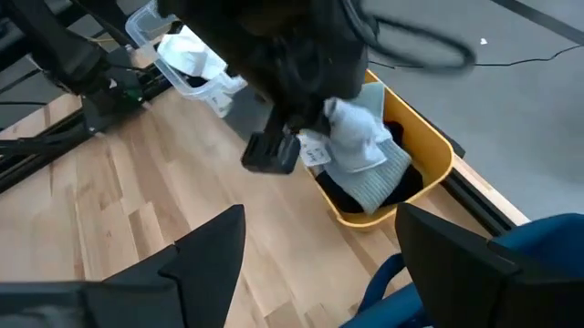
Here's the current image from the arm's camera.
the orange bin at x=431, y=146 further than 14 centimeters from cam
Yes
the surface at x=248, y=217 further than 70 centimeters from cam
No
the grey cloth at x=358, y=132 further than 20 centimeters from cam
Yes
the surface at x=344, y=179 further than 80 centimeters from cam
No
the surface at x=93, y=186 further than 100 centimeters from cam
No
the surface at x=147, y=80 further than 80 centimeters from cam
No
